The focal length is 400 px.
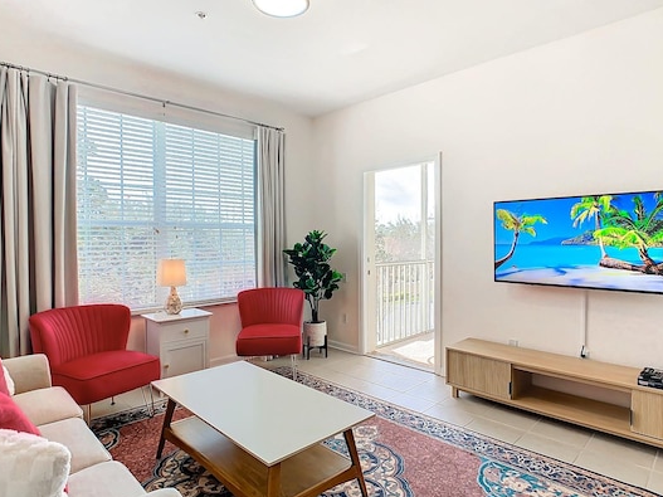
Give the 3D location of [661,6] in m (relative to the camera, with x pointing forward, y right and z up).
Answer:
(2.51, 2.10, 1.54)

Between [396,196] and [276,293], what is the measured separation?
6.90 feet

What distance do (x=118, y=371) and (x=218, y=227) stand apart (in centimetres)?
181

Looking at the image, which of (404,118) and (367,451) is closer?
(367,451)

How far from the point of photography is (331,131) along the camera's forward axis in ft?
15.5

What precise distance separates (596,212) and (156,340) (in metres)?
3.41

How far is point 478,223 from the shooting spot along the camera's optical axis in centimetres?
343

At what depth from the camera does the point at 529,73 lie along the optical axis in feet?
10.2

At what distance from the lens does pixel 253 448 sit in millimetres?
1594

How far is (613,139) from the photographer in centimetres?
272

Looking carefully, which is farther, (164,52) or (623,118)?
(164,52)

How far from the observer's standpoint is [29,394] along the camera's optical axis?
6.98ft

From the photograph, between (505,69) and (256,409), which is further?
(505,69)

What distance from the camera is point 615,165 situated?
2.72 metres

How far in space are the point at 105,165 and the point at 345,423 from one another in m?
2.92

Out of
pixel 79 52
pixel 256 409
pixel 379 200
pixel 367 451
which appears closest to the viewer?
pixel 256 409

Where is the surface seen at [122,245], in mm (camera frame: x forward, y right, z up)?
(3477, -1791, 19)

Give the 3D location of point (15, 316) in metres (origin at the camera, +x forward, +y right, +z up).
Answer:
(2.82, -2.19, -0.47)

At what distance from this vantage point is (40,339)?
2.68m

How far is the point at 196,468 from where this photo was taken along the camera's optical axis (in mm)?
2197

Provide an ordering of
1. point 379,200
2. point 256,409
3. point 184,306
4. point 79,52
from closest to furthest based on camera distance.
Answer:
point 256,409 < point 79,52 < point 184,306 < point 379,200

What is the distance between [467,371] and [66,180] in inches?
134

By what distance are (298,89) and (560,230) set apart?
2.72 m
